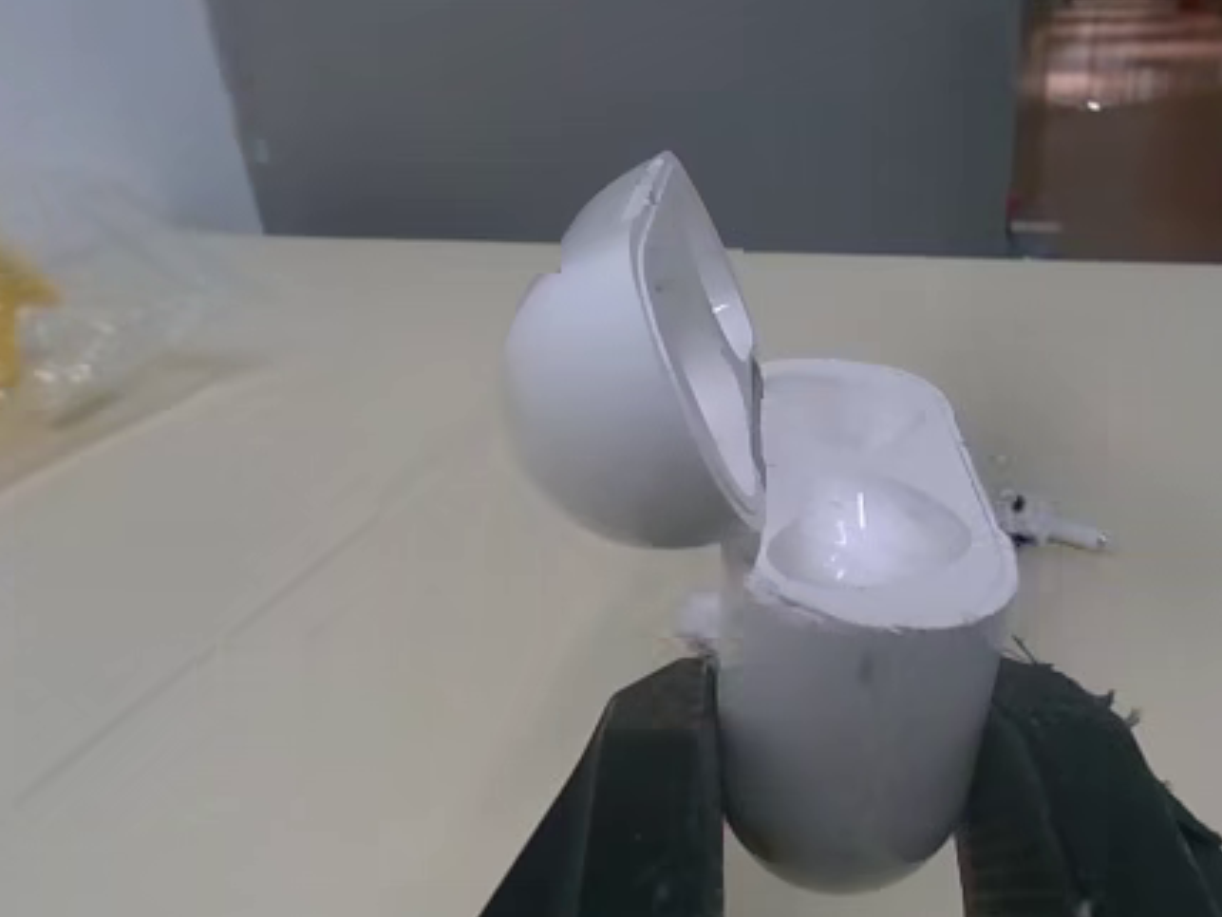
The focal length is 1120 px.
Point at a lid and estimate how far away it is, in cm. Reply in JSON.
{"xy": [633, 385], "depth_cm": 7.2}
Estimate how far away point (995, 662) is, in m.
0.080
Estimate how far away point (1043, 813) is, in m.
0.070
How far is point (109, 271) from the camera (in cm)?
47.8
